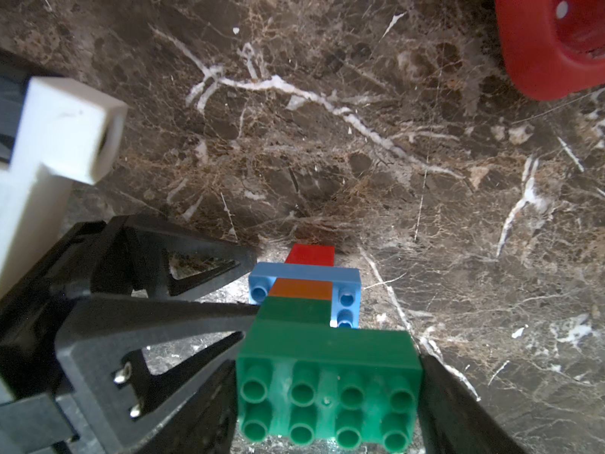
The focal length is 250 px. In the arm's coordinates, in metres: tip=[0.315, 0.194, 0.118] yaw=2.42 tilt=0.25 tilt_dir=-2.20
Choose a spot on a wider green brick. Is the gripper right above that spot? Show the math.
Wider green brick: pixel (329, 389)
Where the gripper would land: (331, 370)
Error right in the image ≈ 0.000 m
Error up in the image ≈ 0.001 m
Image right, in the arm's axes = (cos(yaw), sin(yaw)) = (cos(2.42), sin(2.42)) = (-0.751, 0.661)
Image up, in the arm's axes = (-sin(yaw), cos(yaw)) = (-0.661, -0.751)
Move = error right · image right + error up · image up = 0.000 · (-0.751, 0.661) + 0.001 · (-0.661, -0.751) = (-0.001, -0.001) m
Goal = tip + move = (0.315, 0.194) + (-0.001, -0.001) = (0.314, 0.193) m
Length of the move = √((-0.001)² + (-0.001)²) = 0.001 m
Lined up (within 0.02 m)? 0.001 < 0.02, so yes
